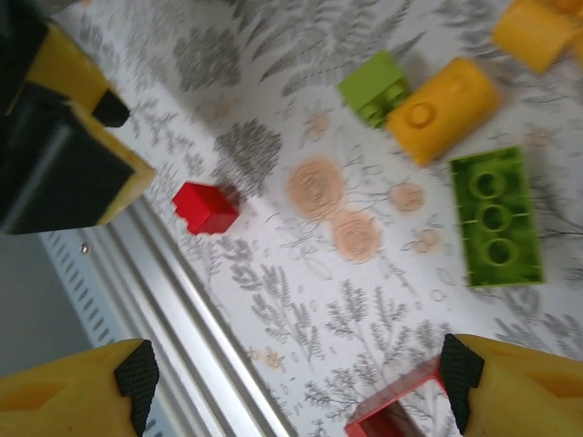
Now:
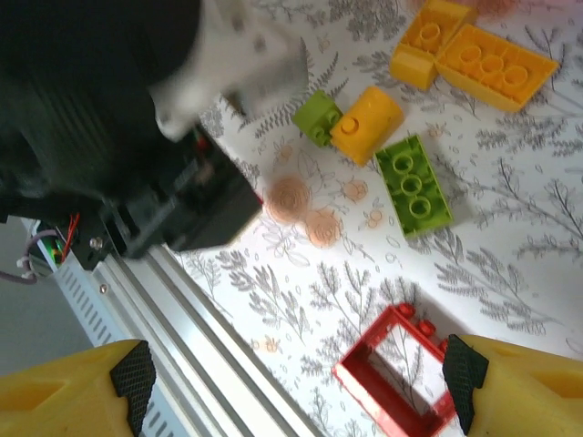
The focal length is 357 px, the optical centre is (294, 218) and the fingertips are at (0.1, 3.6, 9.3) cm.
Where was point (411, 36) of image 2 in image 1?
out of view
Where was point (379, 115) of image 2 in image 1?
[467, 107]
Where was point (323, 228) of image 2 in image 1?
[356, 237]
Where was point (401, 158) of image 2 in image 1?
[486, 176]
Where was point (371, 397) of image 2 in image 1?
out of view
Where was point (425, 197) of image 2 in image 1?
[511, 240]
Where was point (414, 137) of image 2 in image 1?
[511, 149]
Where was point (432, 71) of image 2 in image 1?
[560, 49]
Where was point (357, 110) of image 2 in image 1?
[435, 92]
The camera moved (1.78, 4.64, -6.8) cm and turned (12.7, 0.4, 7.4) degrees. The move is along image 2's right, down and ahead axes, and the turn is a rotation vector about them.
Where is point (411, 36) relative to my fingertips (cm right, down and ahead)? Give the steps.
In image 1: out of view, so can't triangulate
Estimated depth ≈ 25.1 cm
Right of the camera = (x - centre x) × depth / focal length = (411 - 294) × 25.1 / 357 = 8.2 cm
Down from the camera = (y - centre y) × depth / focal length = (36 - 218) × 25.1 / 357 = -12.8 cm
From the fingertips = (right, down, depth) - fingertips = (8.2, -12.8, 25.1) - (0.1, 3.6, 9.3) = (8.1, -16.4, 15.8) cm
Between the fingers? no
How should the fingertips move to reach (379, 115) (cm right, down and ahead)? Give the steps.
In image 1: (467, 107)
Lens distortion: small
With the camera's turn undone = (467, 107) rotated by (-12.7, -0.4, -7.4) degrees = (446, 170)
Shift in x = 446 - 379 = 67 px
Pixels from centre = 446 - 294 = 152 px
Depth = (focal length × move right - pixels from centre × move ahead) / shift = (357 × 1.78 - 152 × (-6.8)) / 67 = (635.46 - (-1033.6)) / 67 = 1669.06 / 67 = 24.9 cm
Right of the camera = (x - centre x) × depth / focal length = (379 - 294) × 24.9 / 357 = 5.9 cm
Down from the camera = (y - centre y) × depth / focal length = (115 - 218) × 24.9 / 357 = -7.2 cm
From the fingertips = (right, down, depth) - fingertips = (5.9, -7.2, 24.9) - (0.1, 3.6, 9.3) = (5.8, -10.8, 15.6) cm
Between the fingers? no
